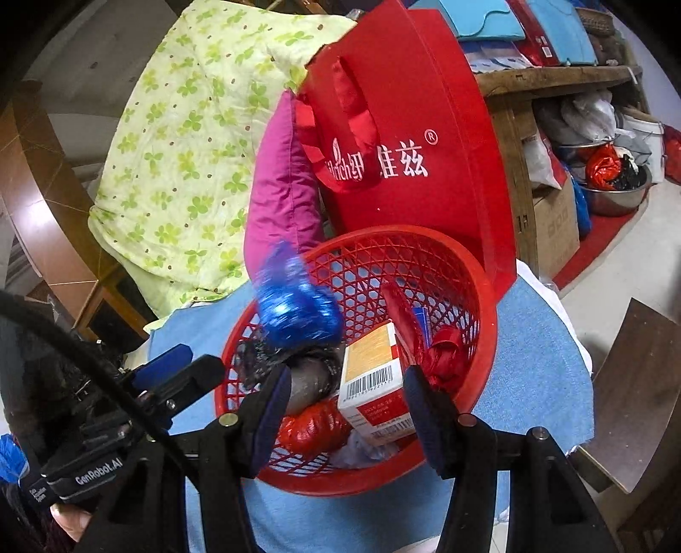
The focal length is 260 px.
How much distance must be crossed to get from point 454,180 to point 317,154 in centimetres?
23.0

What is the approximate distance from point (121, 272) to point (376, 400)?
142.2 centimetres

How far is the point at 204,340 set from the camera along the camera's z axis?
0.675 meters

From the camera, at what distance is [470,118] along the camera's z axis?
6.35 inches

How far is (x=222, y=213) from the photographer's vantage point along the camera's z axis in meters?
0.965

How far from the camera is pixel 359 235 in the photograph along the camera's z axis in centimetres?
26.3

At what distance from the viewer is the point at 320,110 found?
0.935 feet

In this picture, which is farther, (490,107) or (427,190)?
(490,107)

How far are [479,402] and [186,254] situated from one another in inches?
44.25

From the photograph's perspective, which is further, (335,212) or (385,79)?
(335,212)

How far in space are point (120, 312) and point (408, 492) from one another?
53.01 inches

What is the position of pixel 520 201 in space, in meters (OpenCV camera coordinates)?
(0.366, -0.205, 0.429)

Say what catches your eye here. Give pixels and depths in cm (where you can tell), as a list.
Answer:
- orange-and-white carton (375, 379): 15.8 cm
- metal bowl (613, 196)
- red mesh basket (481, 298)
- crumpled blue plastic bag (294, 311): 21.0 cm

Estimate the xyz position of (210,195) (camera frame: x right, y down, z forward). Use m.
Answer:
(-0.571, -0.441, 0.939)

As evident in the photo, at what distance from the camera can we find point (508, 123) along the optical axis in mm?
334

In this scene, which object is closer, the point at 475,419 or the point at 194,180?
the point at 475,419

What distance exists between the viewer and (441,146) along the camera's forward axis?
181 millimetres

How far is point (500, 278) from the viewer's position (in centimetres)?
26.8
